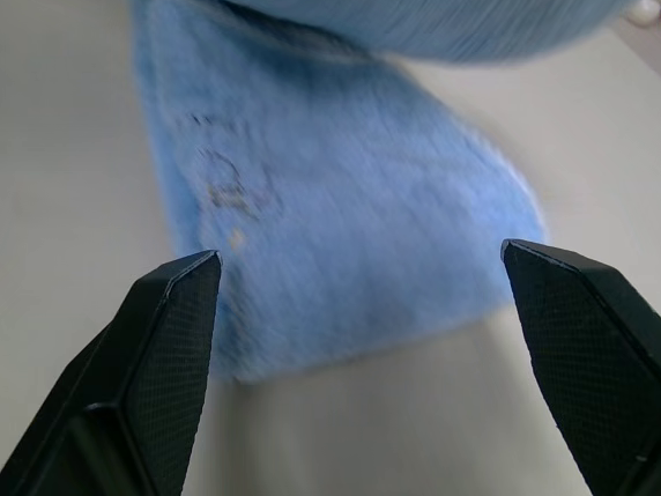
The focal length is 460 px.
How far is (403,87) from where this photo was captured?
0.553 ft

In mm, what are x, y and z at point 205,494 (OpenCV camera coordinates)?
(-27, 53, 98)

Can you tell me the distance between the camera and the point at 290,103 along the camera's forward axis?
0.149 m

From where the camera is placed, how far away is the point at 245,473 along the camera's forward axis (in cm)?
10.4

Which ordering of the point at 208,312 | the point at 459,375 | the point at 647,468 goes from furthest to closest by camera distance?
the point at 459,375 → the point at 208,312 → the point at 647,468

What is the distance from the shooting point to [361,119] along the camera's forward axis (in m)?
0.152

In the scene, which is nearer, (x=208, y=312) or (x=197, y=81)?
(x=208, y=312)

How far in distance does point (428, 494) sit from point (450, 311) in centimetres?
4.9

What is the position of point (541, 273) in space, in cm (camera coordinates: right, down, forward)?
(4.1, 0.5, 8.9)

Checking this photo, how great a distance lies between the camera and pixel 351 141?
15.1 centimetres

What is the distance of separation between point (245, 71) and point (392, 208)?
2.62 inches

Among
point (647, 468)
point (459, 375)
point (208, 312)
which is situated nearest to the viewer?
point (647, 468)

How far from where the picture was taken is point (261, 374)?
0.113 meters

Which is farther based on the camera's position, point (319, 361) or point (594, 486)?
point (319, 361)

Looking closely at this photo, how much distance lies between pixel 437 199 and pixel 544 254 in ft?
0.248

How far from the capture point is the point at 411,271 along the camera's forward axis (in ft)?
0.458

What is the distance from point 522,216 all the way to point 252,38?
11.6 cm

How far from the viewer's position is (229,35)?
0.500 feet

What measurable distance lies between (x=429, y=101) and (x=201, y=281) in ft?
0.387

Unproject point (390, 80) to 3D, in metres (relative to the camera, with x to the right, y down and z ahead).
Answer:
(0.022, -0.062, 0.168)

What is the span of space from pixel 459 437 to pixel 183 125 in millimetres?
113

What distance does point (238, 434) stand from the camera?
0.107 meters

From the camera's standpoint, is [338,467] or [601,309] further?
[338,467]
